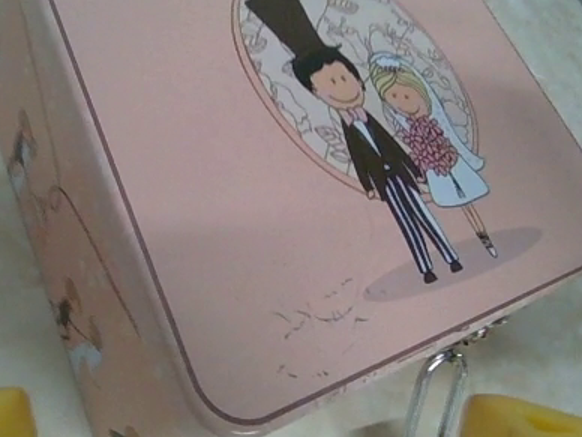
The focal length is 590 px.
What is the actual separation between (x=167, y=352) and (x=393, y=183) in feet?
0.345

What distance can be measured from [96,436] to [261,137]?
0.115 metres

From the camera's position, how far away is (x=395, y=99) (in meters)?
0.233

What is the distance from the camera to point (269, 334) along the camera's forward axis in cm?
15.3

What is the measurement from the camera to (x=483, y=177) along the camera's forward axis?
0.794ft

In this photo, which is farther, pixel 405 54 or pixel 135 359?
pixel 405 54

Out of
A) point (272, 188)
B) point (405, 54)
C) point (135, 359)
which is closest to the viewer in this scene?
point (135, 359)

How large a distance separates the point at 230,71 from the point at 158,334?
92 mm

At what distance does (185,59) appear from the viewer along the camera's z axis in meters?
0.182

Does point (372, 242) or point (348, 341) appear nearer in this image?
point (348, 341)

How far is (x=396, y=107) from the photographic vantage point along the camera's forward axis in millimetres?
231

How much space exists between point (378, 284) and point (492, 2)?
45.0cm

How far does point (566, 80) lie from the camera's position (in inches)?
21.59

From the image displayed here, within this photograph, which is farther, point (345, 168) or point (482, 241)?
point (482, 241)

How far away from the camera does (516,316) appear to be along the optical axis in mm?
353

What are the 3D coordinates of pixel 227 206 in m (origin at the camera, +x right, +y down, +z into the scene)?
(-0.018, -0.003, 0.165)

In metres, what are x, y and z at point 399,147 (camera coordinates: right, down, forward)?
(0.040, -0.026, 0.221)

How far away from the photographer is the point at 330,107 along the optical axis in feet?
0.689

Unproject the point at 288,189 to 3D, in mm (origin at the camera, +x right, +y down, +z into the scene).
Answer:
(-1, -9, 181)

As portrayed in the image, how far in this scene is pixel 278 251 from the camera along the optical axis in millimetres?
168

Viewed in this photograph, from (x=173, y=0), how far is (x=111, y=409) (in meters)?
0.133

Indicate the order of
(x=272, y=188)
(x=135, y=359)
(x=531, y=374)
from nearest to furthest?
(x=135, y=359)
(x=272, y=188)
(x=531, y=374)

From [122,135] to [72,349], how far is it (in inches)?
3.34
